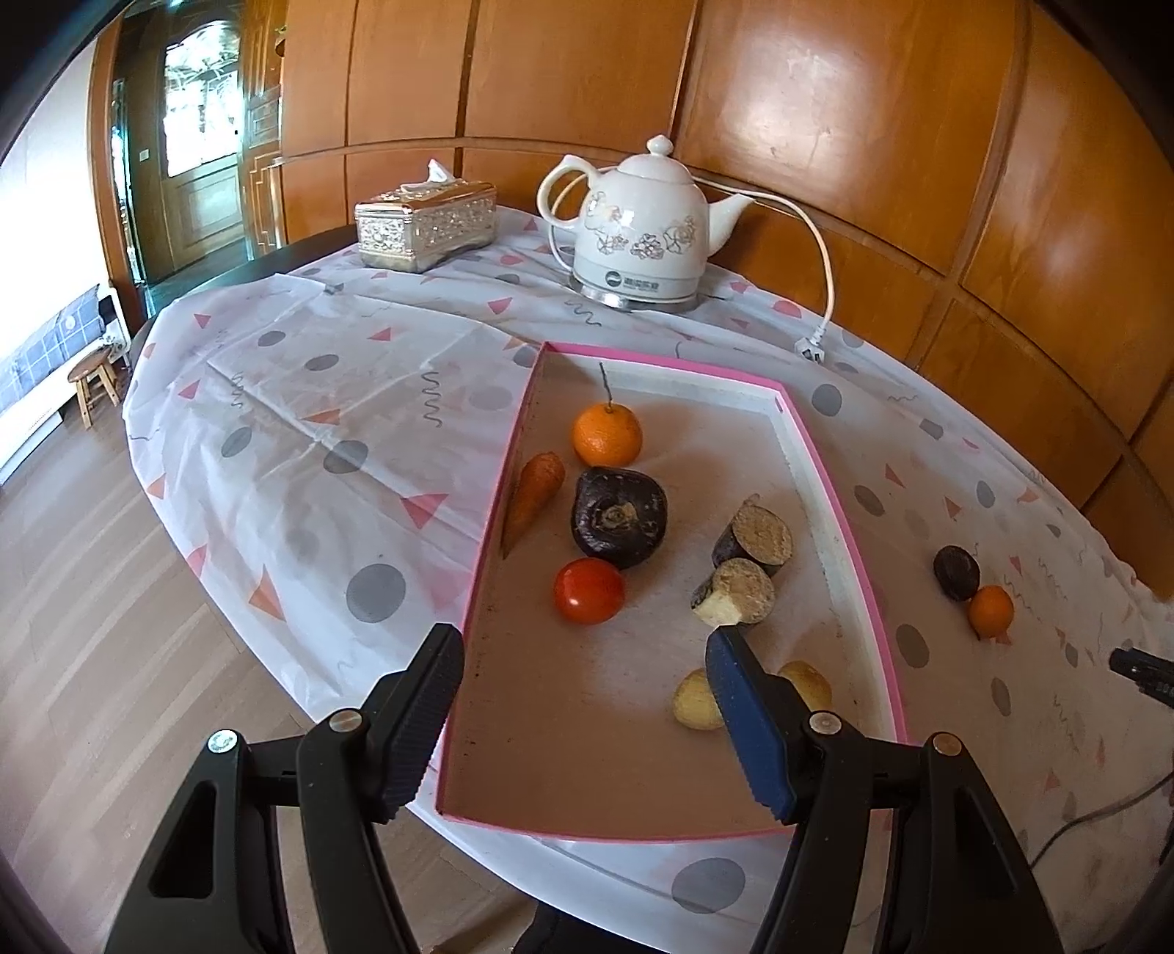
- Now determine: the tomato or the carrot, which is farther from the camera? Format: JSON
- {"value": "carrot"}
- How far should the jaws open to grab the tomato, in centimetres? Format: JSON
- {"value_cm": 3}
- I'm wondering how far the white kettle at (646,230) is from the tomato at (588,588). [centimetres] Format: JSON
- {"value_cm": 37}
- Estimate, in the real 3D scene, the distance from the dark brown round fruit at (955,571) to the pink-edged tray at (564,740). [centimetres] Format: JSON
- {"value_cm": 28}
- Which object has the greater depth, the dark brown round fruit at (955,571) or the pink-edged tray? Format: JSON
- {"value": "dark brown round fruit"}
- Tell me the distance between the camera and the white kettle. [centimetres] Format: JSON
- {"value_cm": 38}
